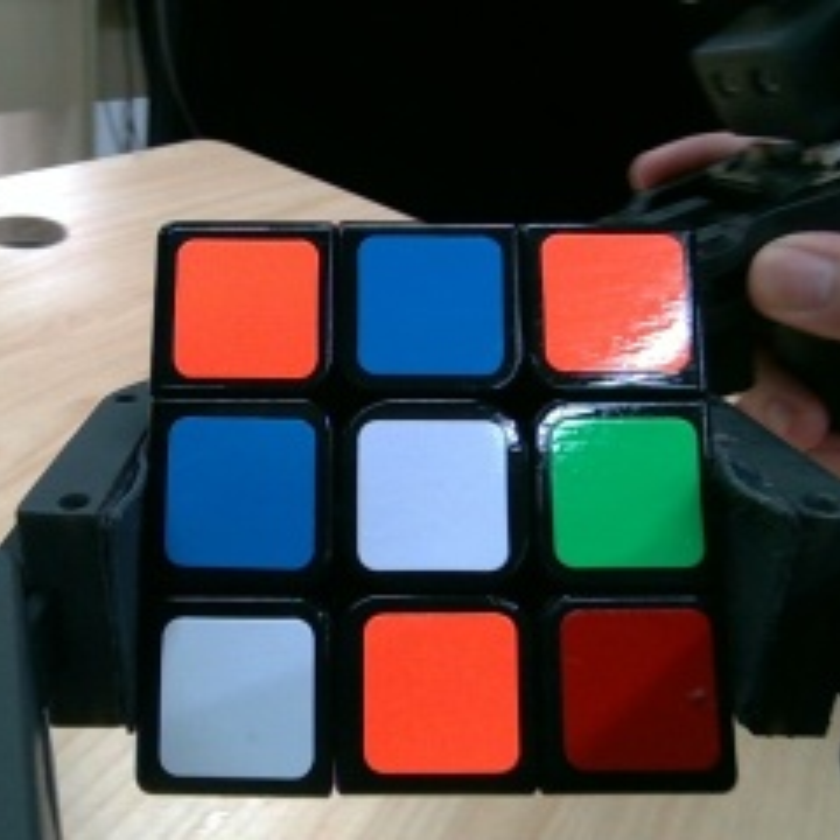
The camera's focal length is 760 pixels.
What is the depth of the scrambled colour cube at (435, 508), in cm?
8.2
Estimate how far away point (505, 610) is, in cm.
8.0
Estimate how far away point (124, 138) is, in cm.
193.2
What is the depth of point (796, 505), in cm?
7.0
